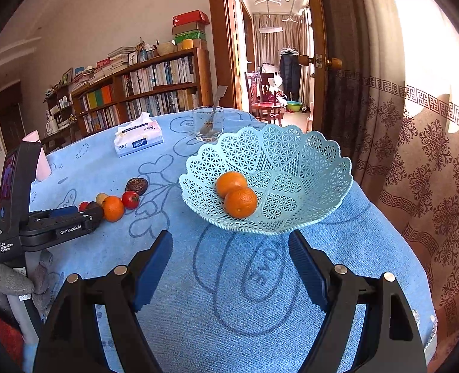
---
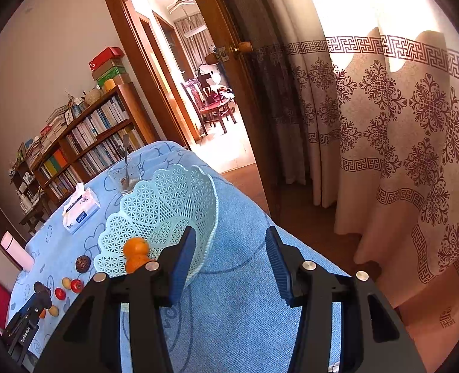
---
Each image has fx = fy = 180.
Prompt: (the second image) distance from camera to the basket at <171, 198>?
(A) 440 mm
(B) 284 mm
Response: (B) 284 mm

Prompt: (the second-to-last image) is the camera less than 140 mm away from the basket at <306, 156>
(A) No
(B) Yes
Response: (A) No

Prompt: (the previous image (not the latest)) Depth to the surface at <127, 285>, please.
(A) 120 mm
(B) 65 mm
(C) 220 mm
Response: (B) 65 mm

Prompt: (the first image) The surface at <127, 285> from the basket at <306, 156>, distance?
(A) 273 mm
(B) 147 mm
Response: (A) 273 mm

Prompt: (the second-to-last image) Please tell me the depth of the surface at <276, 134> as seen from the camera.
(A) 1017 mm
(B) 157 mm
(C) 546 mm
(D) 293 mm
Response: (D) 293 mm

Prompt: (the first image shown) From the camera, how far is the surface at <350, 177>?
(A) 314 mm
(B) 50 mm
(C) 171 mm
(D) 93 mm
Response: (C) 171 mm

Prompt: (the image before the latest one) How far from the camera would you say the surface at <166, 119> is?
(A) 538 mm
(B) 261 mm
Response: (A) 538 mm

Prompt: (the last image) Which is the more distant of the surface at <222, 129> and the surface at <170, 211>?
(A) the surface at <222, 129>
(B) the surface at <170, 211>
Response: (A) the surface at <222, 129>

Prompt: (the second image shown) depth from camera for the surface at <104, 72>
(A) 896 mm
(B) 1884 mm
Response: (A) 896 mm

